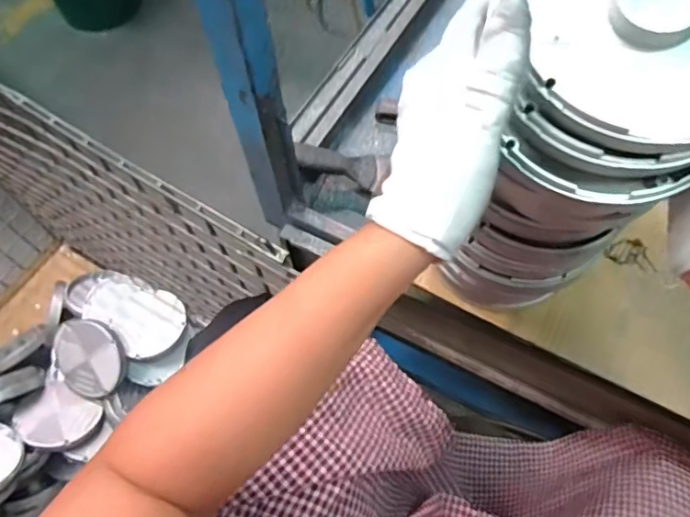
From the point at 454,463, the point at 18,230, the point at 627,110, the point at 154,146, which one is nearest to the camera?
the point at 627,110

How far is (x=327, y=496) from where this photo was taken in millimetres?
420

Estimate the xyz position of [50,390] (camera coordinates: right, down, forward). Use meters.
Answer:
(-0.532, 0.241, 1.031)

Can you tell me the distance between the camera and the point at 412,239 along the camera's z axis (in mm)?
263

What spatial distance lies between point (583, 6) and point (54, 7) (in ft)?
6.66

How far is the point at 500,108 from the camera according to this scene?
0.763ft

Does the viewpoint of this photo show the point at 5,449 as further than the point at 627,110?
Yes

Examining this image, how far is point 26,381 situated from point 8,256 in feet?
1.18

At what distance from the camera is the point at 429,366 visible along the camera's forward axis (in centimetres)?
117.7

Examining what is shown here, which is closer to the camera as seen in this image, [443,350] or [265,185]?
[265,185]

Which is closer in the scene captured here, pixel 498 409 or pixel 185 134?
pixel 498 409

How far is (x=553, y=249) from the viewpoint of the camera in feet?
1.23

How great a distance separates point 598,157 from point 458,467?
1.865 ft

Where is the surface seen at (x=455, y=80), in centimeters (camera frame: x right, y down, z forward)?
(5.1, -8.3, 25.1)

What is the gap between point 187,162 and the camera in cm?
146.4

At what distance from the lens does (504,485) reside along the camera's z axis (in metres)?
0.70

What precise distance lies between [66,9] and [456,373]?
166.0cm

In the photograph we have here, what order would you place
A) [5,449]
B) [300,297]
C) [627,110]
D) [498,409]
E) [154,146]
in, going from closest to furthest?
[627,110] < [300,297] < [5,449] < [498,409] < [154,146]

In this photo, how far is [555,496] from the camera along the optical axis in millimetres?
639

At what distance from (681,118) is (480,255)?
0.19 meters

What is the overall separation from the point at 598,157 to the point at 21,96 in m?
0.61

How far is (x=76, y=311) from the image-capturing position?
109.9 centimetres

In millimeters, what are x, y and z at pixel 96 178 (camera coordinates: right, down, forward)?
(-309, -100, 703)
